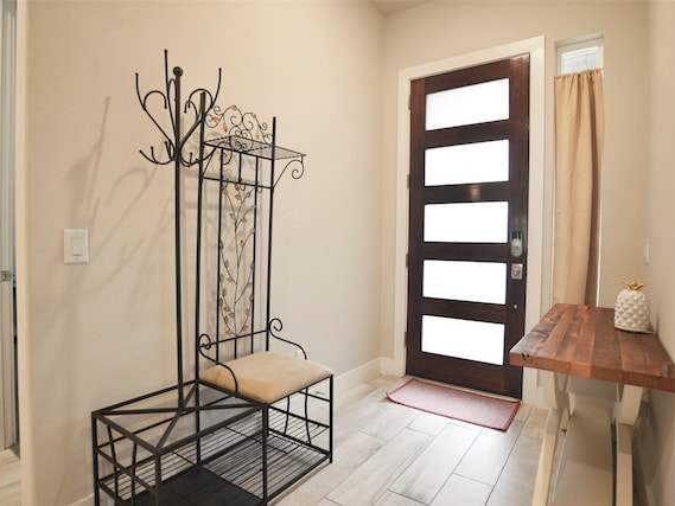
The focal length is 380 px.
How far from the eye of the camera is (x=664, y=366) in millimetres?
1216

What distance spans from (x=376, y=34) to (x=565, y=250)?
239 centimetres

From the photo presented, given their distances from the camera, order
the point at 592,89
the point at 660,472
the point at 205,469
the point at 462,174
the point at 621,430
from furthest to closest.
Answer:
the point at 462,174 > the point at 592,89 > the point at 205,469 > the point at 621,430 > the point at 660,472

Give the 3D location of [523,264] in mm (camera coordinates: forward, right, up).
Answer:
(2762, 1372, -88)

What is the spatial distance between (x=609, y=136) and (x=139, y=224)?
2.82 metres

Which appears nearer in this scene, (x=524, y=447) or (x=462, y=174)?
(x=524, y=447)

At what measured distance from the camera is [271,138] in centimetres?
232

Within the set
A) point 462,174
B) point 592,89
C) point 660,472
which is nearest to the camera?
point 660,472

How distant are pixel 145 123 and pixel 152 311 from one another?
2.77 ft

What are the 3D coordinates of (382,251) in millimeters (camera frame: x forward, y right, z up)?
(3469, 415, 10)

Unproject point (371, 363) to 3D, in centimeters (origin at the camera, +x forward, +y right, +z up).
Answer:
(335, 31, -97)

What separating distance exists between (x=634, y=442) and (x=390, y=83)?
10.2 feet

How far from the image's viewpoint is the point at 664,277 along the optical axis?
1498mm

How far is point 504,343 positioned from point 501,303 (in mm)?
295

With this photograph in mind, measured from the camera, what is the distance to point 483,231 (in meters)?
2.94

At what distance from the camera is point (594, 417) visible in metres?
2.26

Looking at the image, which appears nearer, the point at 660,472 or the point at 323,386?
the point at 660,472

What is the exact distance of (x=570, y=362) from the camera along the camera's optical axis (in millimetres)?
1258

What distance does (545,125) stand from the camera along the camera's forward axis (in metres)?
2.67

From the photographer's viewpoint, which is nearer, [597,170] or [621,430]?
[621,430]

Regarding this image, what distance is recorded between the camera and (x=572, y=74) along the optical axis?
2584mm

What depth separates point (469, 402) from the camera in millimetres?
2791

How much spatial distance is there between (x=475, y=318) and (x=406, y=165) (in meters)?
1.41
